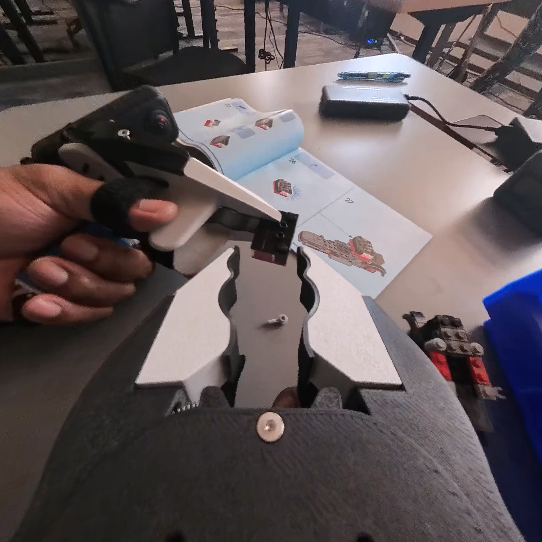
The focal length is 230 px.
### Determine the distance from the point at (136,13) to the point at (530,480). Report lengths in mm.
Close to 1633 millimetres.

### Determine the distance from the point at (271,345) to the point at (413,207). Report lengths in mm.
Close to 225 millimetres.

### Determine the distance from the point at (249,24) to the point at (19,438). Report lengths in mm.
Close to 2676 millimetres.

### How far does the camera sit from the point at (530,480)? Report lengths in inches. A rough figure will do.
That's 5 inches.

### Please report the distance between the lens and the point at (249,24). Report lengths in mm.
Depth: 1825 millimetres.

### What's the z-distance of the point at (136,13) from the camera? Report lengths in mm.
Looks like 957 millimetres.

